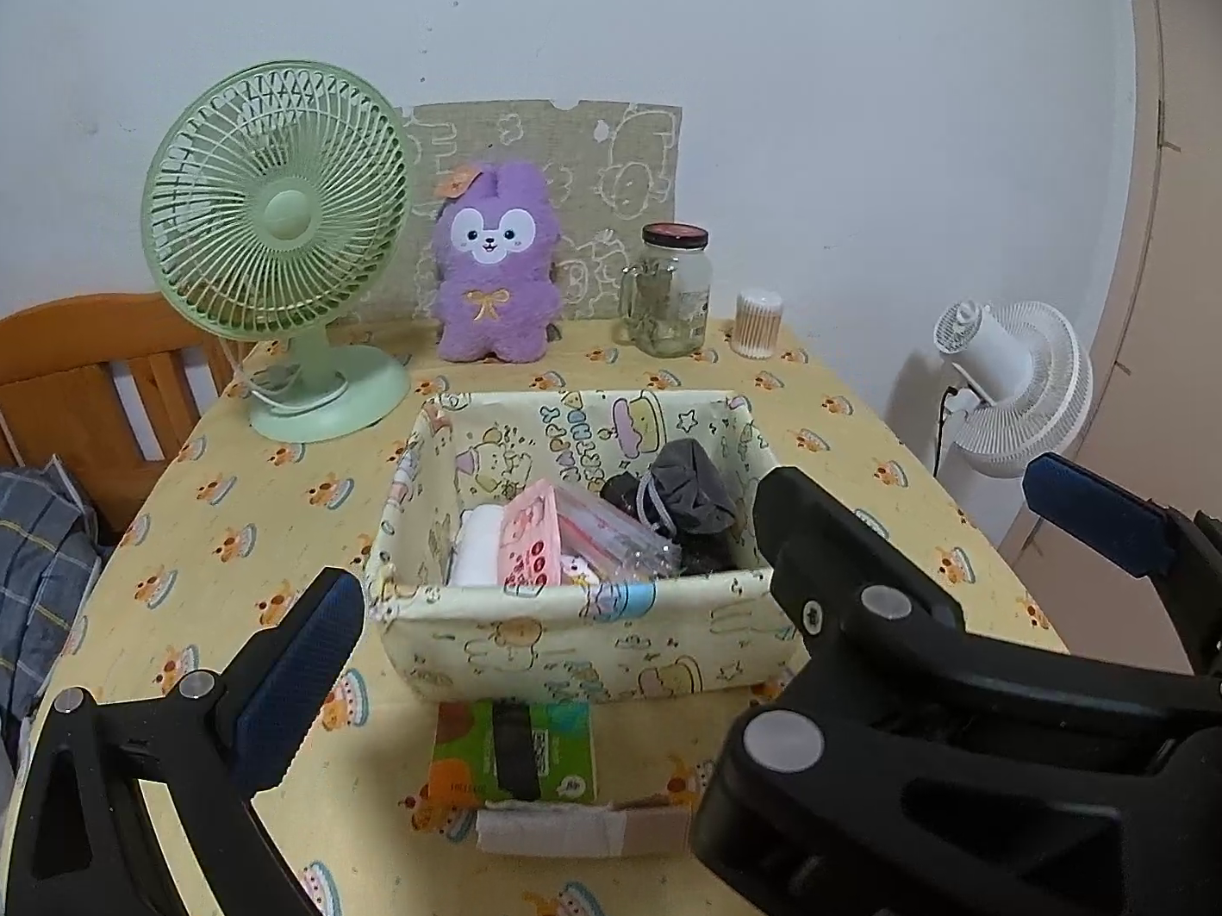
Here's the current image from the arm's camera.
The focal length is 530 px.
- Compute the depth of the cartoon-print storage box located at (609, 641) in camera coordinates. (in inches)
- ~8.2 in
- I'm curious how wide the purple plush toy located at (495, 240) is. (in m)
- ~0.125 m
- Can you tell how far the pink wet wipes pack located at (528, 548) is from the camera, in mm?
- ~272 mm
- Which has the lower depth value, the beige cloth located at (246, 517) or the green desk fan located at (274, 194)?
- the green desk fan
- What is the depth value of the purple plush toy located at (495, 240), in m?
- ~0.525 m
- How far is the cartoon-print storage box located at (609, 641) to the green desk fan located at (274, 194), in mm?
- ~340 mm
